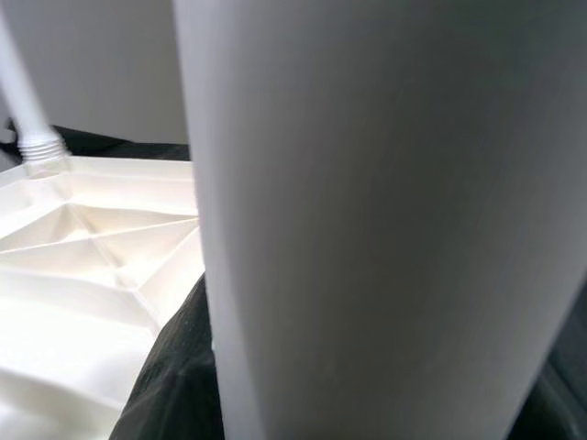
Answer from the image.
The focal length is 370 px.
**Next, the distance between pixel 104,275 and pixel 243,331. Use inches. Return JSON.**
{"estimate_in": 9.7}

**the depth at pixel 104,275? Use inches. Return JSON.**
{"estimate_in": 10.7}

**I want to know how far pixel 435,277 is from the camera. Use inches. Return JSON.**
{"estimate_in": 2.1}

**How far from the camera would you say pixel 243,331 is? Use inches. Return JSON.**
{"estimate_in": 2.5}

**Say the depth of pixel 397,52. Use inches. Return JSON.**
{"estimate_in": 1.8}

**What depth does the camera see pixel 251,309 at? Use inches. Return JSON.**
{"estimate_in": 2.5}

**What is the distance between the camera and pixel 293,163? Use inches. Return JSON.**
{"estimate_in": 2.1}

**What depth would a depth sensor at the camera report for pixel 243,239? Use inches. Return JSON.**
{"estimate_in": 2.4}

